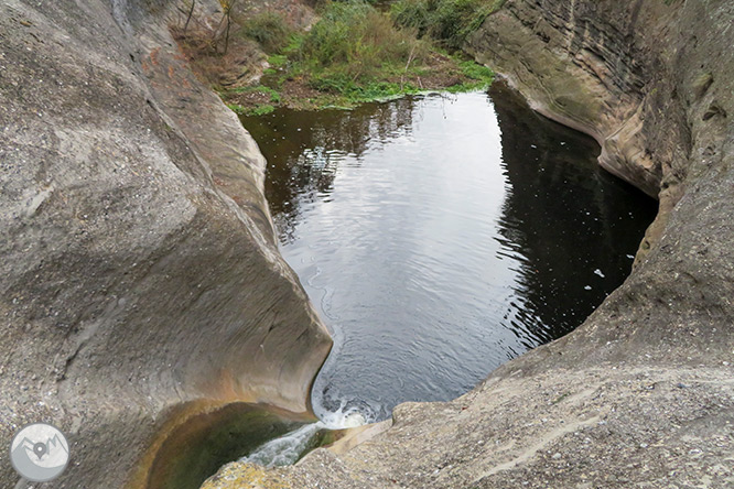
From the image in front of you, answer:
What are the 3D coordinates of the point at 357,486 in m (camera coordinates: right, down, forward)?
(-0.07, 1.77, 4.07)

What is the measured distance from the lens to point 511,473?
11.6 ft

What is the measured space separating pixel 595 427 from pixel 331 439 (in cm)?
353

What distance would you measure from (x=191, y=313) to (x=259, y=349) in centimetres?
143

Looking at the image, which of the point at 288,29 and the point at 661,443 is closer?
the point at 661,443

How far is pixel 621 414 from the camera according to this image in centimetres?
370

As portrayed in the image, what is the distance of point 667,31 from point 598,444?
1185cm

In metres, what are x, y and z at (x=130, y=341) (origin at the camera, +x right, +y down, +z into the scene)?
(-1.88, 0.78, 4.42)

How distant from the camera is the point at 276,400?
6.32 meters

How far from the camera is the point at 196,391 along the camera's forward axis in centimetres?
502

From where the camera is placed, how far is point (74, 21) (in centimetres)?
637

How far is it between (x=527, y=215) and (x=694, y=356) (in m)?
7.59

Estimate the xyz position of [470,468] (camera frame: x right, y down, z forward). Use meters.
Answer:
(0.72, 1.57, 3.89)

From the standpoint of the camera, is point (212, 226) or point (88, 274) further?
point (212, 226)

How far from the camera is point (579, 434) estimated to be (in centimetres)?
363

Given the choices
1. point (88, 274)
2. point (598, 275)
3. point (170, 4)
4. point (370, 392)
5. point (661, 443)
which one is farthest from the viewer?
point (170, 4)

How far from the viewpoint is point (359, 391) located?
757 centimetres

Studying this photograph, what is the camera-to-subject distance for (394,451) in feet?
16.1

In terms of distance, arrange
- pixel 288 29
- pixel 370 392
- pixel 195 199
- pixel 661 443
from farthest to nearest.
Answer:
pixel 288 29 → pixel 370 392 → pixel 195 199 → pixel 661 443

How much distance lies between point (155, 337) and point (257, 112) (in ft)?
45.0

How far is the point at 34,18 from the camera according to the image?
531 centimetres

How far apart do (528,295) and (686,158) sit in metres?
3.41

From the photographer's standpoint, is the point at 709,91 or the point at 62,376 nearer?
the point at 62,376
